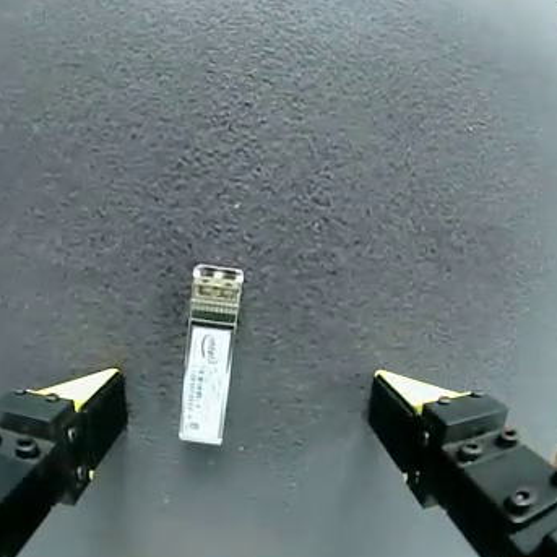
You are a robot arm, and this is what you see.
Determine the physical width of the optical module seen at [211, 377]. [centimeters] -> Roughly 1.3 cm.
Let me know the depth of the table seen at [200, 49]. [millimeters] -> About 104 mm.
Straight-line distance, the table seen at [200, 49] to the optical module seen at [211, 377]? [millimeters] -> Roughly 107 mm in a straight line.
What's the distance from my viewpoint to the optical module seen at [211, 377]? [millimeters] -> Looks like 94 mm.
